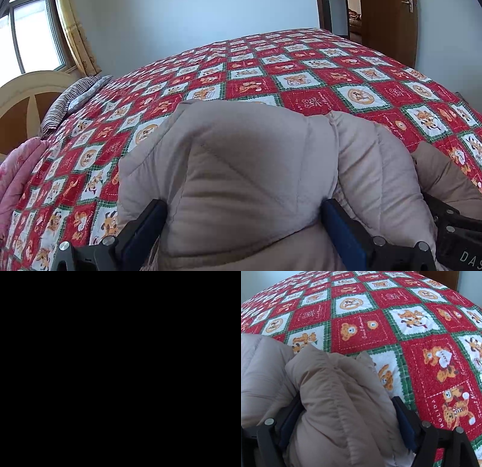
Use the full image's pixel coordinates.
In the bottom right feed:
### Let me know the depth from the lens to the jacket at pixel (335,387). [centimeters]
8.3 centimeters.

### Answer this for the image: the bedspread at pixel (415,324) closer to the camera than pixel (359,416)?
No.

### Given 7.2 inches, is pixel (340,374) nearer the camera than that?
Yes.

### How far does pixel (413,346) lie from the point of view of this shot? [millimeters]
163 millimeters.

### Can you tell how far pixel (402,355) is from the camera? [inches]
6.2 inches.

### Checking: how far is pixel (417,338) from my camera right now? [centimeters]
17.0 centimeters.

